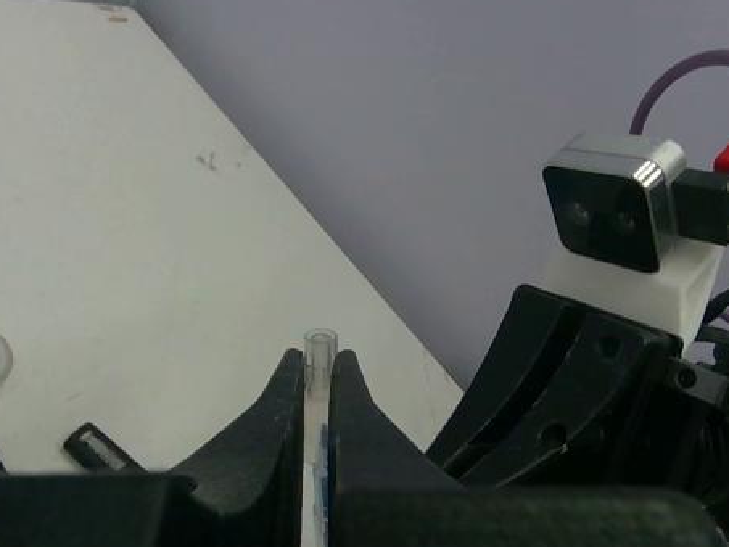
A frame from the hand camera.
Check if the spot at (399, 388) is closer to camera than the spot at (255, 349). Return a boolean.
false
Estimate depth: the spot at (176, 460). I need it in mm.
about 442 millimetres
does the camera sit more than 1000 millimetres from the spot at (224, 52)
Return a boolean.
false
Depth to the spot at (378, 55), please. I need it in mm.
about 730 millimetres
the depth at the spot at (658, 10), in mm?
about 600 millimetres
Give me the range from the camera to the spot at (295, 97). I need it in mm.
about 789 millimetres
